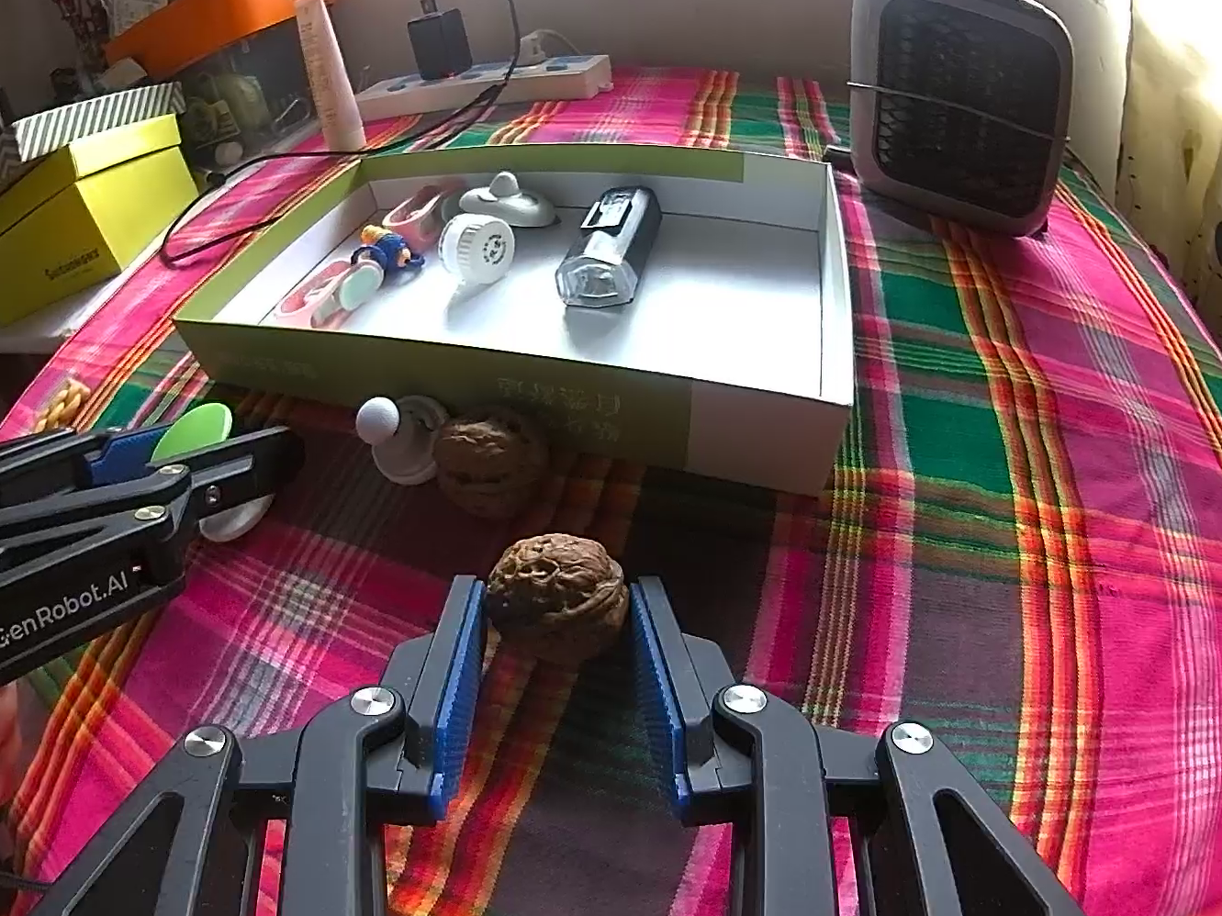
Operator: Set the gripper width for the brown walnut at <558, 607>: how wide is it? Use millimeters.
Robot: roughly 29 millimeters
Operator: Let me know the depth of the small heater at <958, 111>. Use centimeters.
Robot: roughly 17.3 centimeters
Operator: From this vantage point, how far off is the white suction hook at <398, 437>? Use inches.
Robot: roughly 6.0 inches
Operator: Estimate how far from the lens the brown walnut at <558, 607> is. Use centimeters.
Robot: roughly 10.5 centimeters
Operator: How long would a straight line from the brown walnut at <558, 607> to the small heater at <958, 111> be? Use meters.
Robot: roughly 0.273 meters
